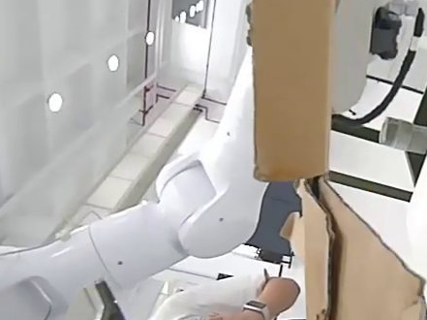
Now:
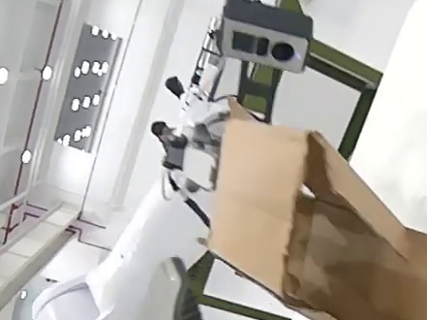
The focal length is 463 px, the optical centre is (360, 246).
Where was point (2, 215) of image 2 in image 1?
[137, 98]
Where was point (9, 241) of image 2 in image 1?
[147, 123]
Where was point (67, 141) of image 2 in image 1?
[183, 18]
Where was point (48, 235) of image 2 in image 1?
[179, 115]
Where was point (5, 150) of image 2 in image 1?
[130, 33]
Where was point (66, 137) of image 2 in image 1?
[182, 14]
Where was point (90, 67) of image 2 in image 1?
out of view
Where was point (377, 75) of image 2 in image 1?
out of view
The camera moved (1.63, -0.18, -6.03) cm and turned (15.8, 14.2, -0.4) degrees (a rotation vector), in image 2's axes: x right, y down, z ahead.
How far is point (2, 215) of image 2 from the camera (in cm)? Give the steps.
In image 1: (137, 98)
Lens distortion: too large to triangulate
Depth ≈ 575.7 cm
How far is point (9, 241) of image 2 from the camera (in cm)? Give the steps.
In image 1: (147, 123)
Lens distortion: too large to triangulate
Depth ≈ 576.4 cm
